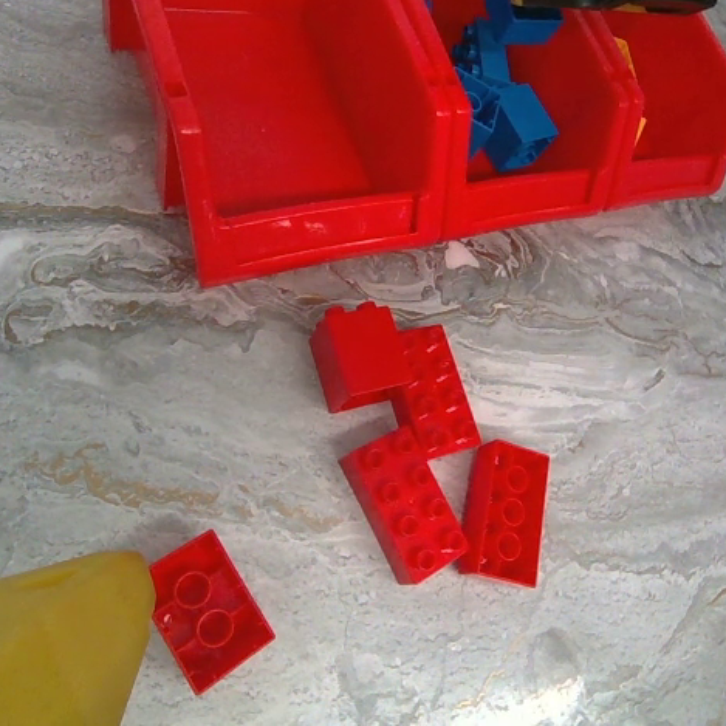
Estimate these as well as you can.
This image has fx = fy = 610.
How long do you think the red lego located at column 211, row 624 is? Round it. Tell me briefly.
Physically, the red lego located at column 211, row 624 is about 5 cm in length.
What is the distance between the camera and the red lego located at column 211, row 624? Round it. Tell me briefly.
The camera is separated from the red lego located at column 211, row 624 by 22 cm.
